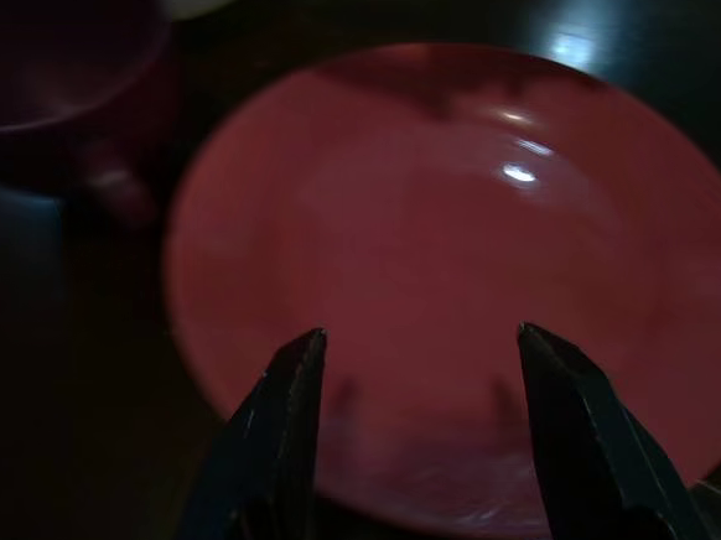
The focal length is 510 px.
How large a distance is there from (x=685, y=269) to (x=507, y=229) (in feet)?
0.23

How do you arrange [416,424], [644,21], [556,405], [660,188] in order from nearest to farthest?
[556,405]
[416,424]
[660,188]
[644,21]

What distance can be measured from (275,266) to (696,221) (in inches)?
6.77

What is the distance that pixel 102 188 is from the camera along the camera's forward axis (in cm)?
18.8

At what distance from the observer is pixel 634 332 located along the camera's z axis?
181mm

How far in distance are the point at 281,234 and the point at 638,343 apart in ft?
0.47

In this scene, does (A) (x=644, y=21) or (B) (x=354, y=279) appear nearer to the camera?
(B) (x=354, y=279)

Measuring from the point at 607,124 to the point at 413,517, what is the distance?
189mm

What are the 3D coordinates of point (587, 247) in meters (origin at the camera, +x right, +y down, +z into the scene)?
(0.097, -0.010, 0.211)

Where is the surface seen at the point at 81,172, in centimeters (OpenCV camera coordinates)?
(-10.0, -3.5, 18.1)

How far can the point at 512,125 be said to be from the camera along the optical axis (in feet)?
0.78

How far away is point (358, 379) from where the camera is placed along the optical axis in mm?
177

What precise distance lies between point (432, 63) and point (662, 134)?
0.350 ft

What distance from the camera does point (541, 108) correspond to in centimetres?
23.5

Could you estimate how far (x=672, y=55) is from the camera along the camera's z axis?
0.948 ft

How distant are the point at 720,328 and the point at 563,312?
0.06 meters

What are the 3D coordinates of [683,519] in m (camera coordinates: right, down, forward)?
(0.041, 0.032, 0.062)

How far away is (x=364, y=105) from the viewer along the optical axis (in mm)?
236

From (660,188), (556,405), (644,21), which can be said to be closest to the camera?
(556,405)

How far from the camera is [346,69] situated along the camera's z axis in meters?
0.23

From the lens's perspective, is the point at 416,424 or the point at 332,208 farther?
the point at 332,208

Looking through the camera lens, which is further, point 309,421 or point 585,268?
point 585,268

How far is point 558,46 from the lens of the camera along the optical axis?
290 mm
